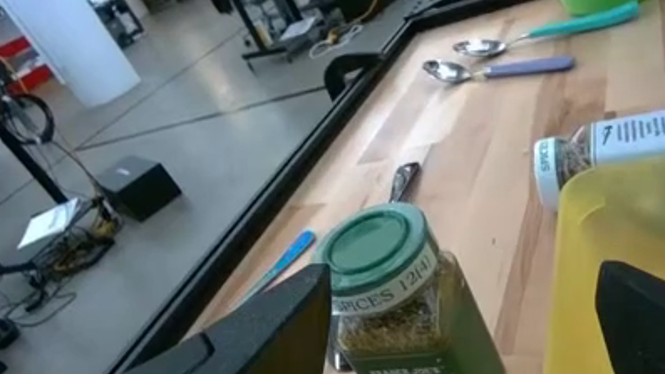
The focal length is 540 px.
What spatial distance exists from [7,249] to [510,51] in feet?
11.567

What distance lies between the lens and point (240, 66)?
5268 mm

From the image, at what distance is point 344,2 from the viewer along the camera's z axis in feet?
15.315

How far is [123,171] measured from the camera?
340.8 cm

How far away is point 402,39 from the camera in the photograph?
2.418 ft

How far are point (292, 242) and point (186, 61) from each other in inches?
223.91

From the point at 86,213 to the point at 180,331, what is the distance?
10.582ft

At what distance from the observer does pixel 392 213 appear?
20.3 cm

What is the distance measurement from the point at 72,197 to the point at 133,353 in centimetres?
356.2

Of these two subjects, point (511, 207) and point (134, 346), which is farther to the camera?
point (134, 346)

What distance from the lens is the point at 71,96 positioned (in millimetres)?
6164

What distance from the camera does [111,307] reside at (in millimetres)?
2558

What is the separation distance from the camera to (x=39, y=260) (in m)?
3.134

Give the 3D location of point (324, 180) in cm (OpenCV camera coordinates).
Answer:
(-0.6, -0.6, 49.9)

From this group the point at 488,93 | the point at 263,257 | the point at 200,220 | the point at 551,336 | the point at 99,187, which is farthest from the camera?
the point at 99,187

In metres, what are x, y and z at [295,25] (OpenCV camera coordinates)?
(-0.317, -1.467, 5.058)

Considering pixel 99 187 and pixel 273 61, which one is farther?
pixel 273 61

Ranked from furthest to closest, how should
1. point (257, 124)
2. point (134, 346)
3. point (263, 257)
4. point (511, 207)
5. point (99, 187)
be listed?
point (257, 124) > point (99, 187) > point (263, 257) > point (134, 346) > point (511, 207)

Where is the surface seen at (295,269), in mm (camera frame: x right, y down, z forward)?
(-25, 59, 401)

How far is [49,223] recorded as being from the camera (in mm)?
3342

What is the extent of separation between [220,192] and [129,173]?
624 millimetres

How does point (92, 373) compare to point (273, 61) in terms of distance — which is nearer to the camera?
point (92, 373)

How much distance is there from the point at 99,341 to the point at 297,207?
2166 mm
